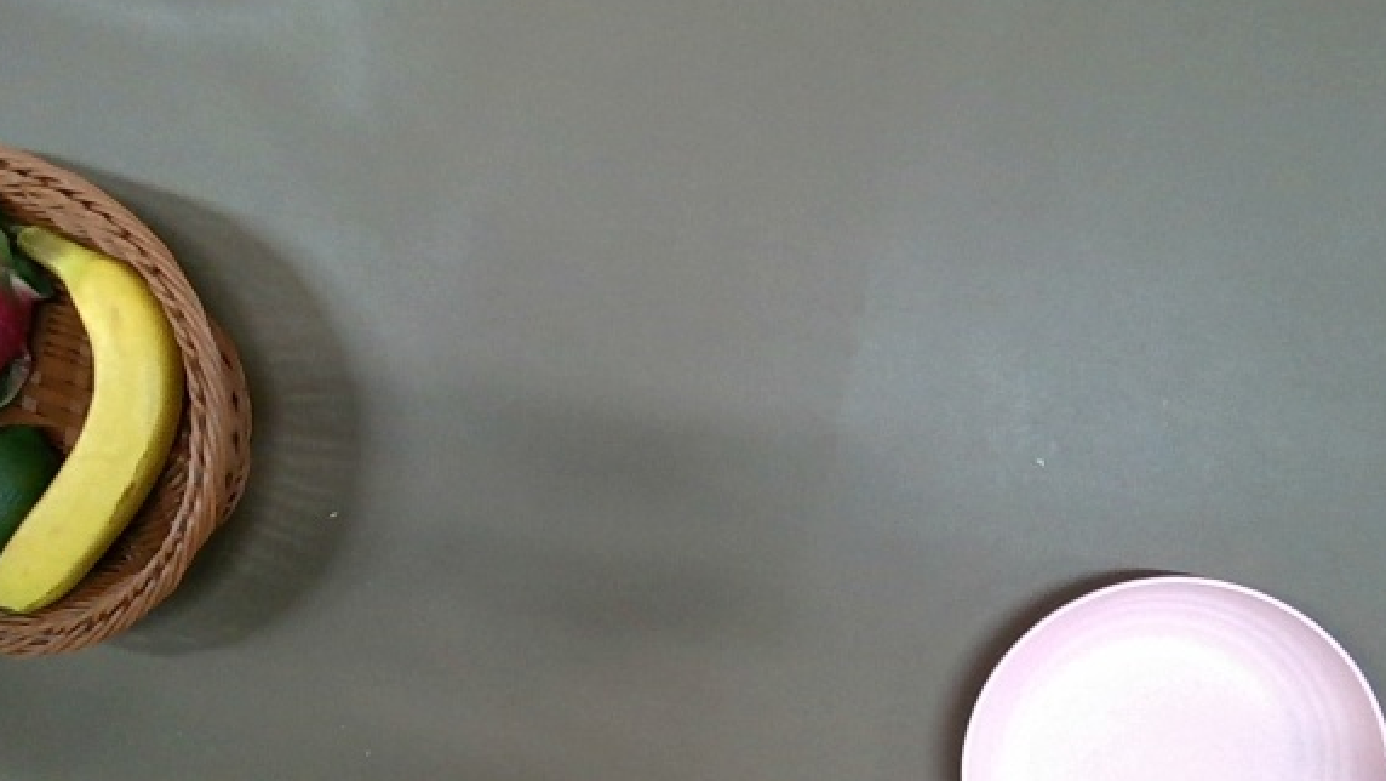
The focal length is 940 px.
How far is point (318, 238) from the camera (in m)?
0.50
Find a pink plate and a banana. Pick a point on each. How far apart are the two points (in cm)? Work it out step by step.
Pink plate: pixel (1181, 760), depth: about 46.3 cm
Banana: pixel (107, 474), depth: about 46.8 cm
Gap in the image plane: about 55.6 cm
Depth gap = 46.8 - 46.3 = 0.5 cm
Distance = sqrt(gap in the image plane^2 + depth gap^2) = sqrt(55.6^2 + 0.5^2) = 55.6 cm
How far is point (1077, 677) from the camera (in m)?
0.46
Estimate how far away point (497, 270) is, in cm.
48.9
